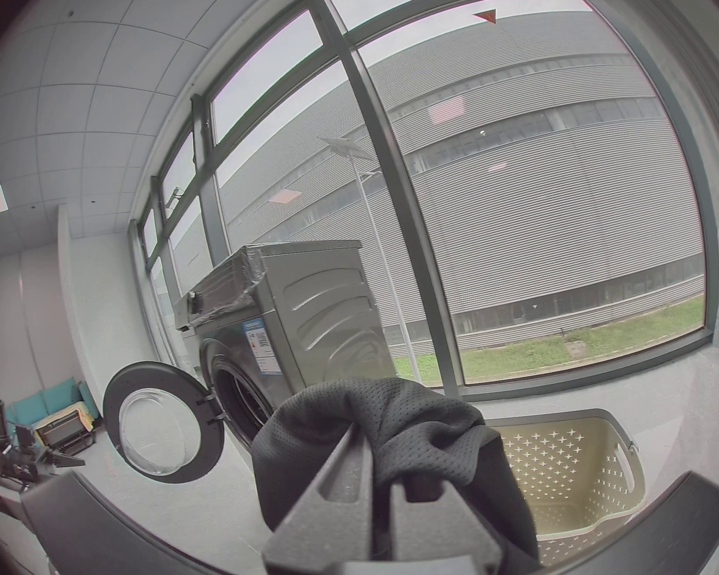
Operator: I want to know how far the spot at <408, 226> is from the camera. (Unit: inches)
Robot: 33.7
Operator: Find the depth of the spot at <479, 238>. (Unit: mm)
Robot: 857
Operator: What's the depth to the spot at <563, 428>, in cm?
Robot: 30.9
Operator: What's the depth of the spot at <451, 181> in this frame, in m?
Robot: 0.865
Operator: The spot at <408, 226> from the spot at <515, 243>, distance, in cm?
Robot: 45.3
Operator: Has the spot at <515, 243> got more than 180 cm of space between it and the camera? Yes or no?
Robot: no
